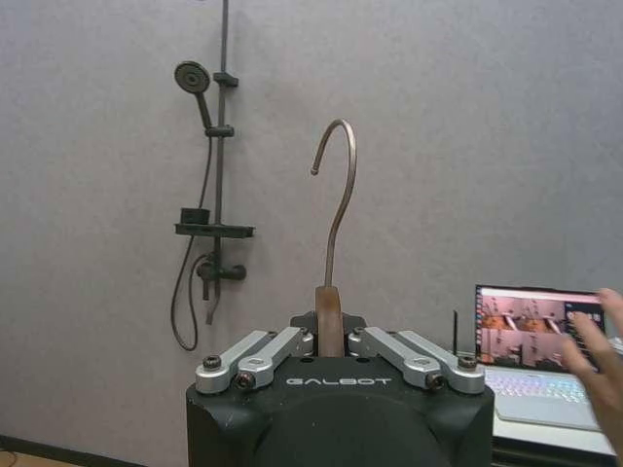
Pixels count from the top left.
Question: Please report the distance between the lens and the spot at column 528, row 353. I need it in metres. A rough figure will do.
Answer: Approximately 1.07 m.

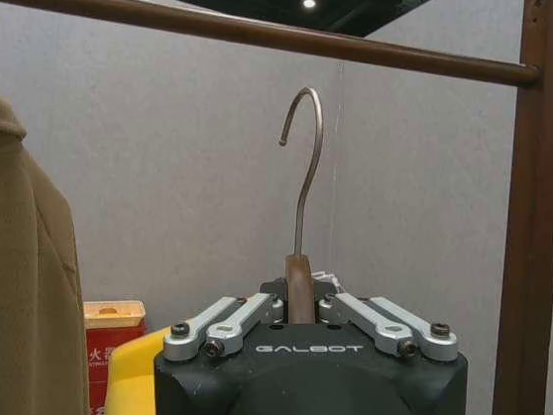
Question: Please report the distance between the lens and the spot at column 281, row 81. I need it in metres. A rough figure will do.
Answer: Approximately 2.18 m.

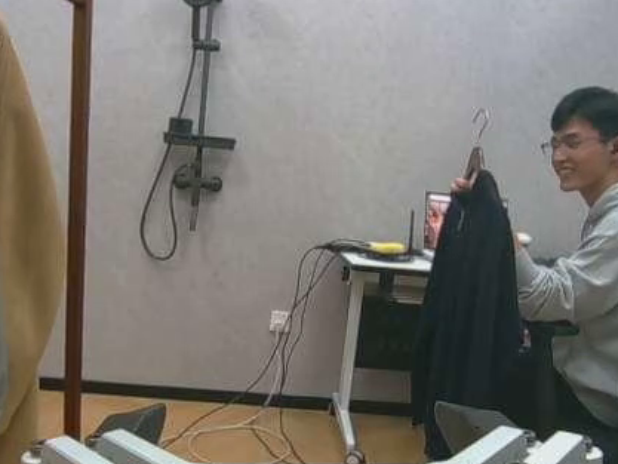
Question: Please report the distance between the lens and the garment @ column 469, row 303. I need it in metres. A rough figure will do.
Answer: Approximately 1.29 m.

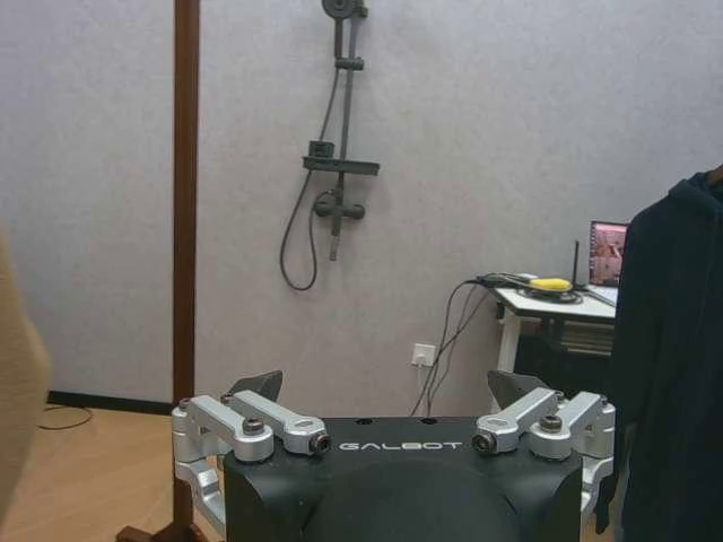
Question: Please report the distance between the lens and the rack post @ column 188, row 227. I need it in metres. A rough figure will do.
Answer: Approximately 0.96 m.

